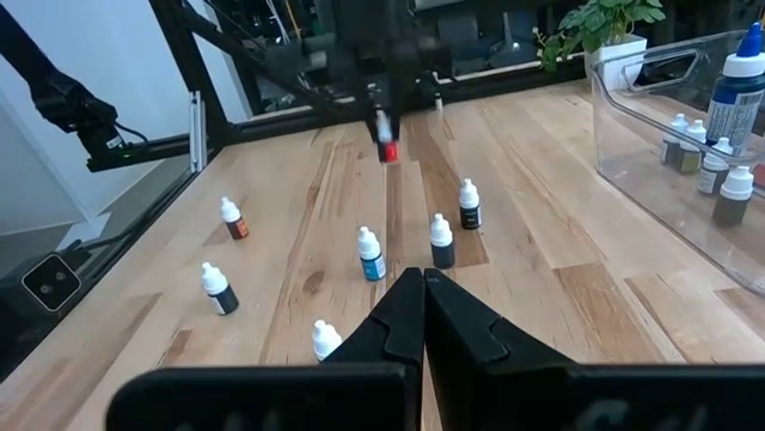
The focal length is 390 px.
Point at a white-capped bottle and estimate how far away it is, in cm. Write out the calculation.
Position in the image: (371, 252)
Edge pixels: (363, 226), (377, 280)
Span in pixels = √((377 − 363)² + (280 − 226)²) = 56 px
Physical span ≈ 4.9 cm
Distance = focal length × physical span ÷ span in pixels = 390 × 4.9 ÷ 56 = 34.1 cm
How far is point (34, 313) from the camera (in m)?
0.35
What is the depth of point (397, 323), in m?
0.07
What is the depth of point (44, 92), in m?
0.62
